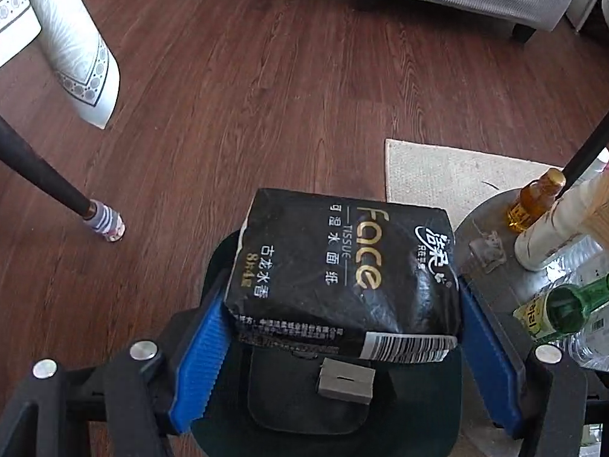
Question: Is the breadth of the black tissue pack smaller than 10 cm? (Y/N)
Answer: Y

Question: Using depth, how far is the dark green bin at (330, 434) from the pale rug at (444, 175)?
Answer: It comes to 53.5 cm.

